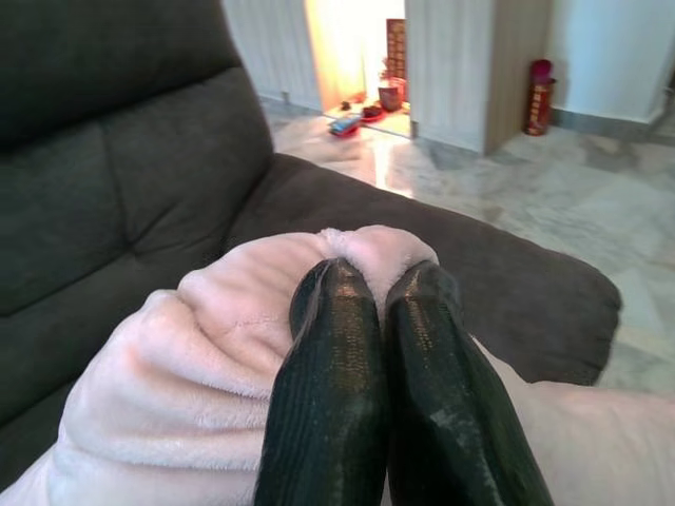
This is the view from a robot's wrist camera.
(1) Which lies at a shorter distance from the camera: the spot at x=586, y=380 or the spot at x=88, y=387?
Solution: The spot at x=88, y=387.
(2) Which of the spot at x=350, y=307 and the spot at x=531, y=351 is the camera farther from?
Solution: The spot at x=531, y=351.
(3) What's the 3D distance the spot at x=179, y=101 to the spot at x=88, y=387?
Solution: 678 millimeters.
